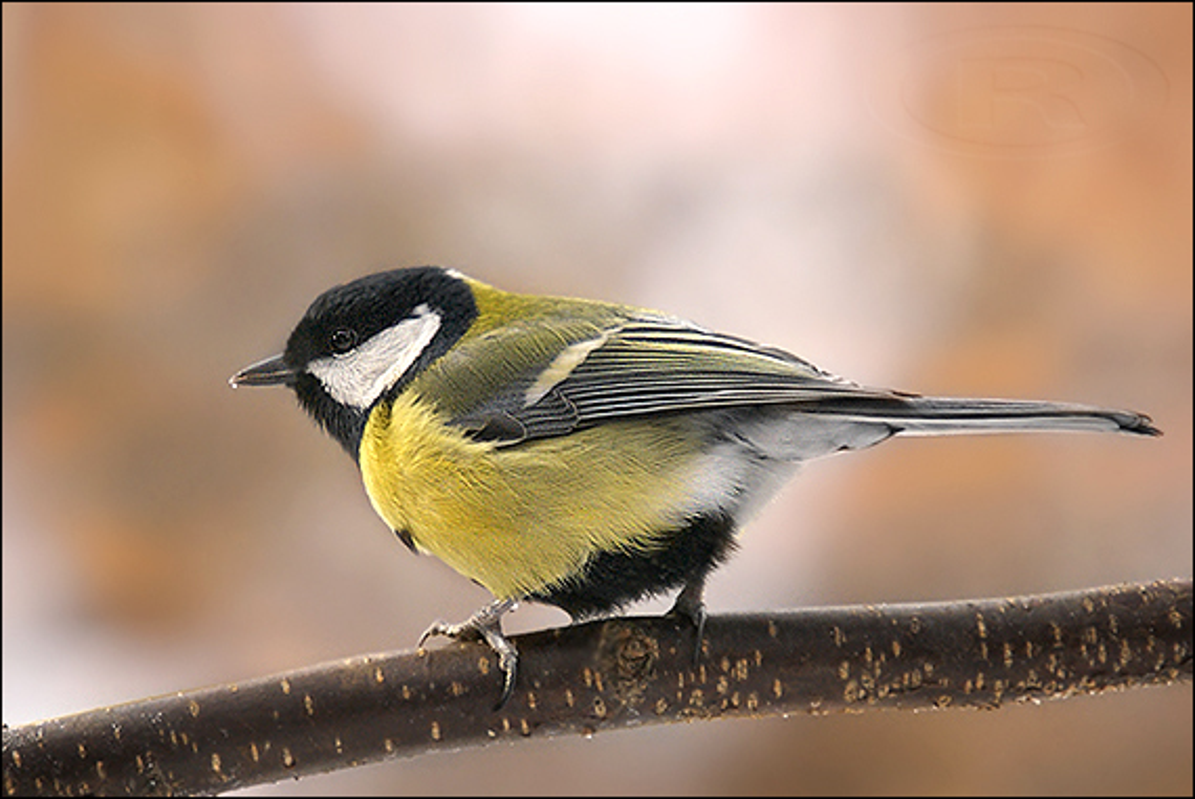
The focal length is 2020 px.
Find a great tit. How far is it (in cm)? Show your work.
Location: (583, 437)
Endpoints: (231, 380), (1156, 430)
Size in pixels = sqrt((1156 - 231)^2 + (430 - 380)^2) = 926 px
Physical size: about 13.8 cm
Depth = focal length * physical size / size in pixels = 2020 * 13.8 / 926 = 30.1 cm
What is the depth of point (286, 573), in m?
0.399
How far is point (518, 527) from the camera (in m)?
0.296
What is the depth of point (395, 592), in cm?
40.2
